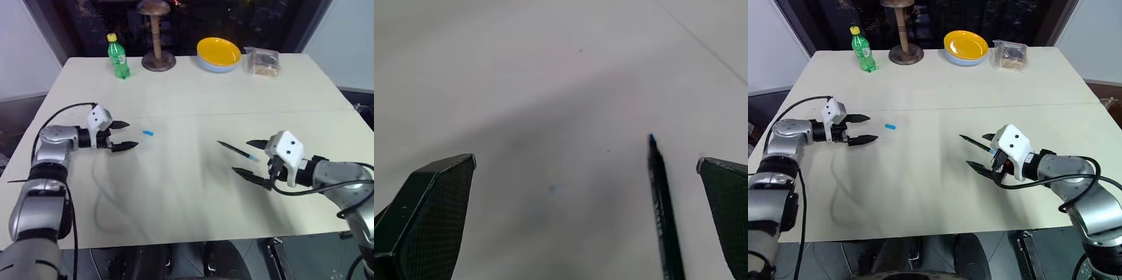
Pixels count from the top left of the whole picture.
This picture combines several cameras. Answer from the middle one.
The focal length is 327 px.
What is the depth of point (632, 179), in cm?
21.8
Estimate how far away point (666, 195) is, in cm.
21.0
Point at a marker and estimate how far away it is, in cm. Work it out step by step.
Location: (666, 225)
Opposite edges: (658, 242), (678, 240)
Size in pixels = √((678 − 658)² + (242 − 240)²) = 20 px
Real size ≈ 1.2 cm
Distance = focal length × real size / size in pixels = 327 × 1.2 / 20 = 19.6 cm
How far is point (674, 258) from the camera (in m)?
0.188
